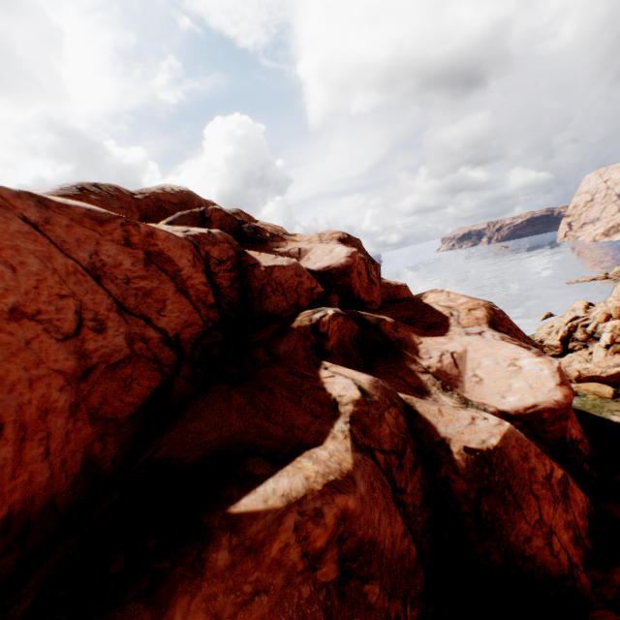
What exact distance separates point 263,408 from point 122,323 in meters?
7.66

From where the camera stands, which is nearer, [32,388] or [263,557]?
[263,557]

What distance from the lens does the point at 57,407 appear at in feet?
32.0

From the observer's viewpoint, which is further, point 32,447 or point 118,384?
point 118,384

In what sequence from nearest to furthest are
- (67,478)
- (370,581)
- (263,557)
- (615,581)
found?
(263,557) < (370,581) < (67,478) < (615,581)

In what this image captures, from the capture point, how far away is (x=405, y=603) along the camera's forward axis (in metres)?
9.51

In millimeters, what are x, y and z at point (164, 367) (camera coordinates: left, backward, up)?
(7224, -15359, -2856)

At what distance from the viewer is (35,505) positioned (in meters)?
8.00

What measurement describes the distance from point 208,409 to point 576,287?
89489 millimetres

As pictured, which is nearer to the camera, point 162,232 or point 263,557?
point 263,557

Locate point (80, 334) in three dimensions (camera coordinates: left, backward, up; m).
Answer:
(8.82, -11.93, -0.95)

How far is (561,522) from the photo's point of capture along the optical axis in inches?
506

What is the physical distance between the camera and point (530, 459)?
42.3ft

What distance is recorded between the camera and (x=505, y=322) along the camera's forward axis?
22641mm

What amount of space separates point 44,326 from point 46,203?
20.6 feet

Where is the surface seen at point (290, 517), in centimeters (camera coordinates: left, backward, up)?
(46, -721, -484)

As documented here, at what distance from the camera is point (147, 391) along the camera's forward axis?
12.9 m

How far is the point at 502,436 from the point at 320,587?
31.5 feet

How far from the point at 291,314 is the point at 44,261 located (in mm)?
11994

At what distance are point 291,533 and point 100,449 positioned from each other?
7576mm

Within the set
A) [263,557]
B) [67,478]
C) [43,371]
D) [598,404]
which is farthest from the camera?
[598,404]

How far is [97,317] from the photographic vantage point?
1293 cm

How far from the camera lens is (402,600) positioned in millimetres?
9383
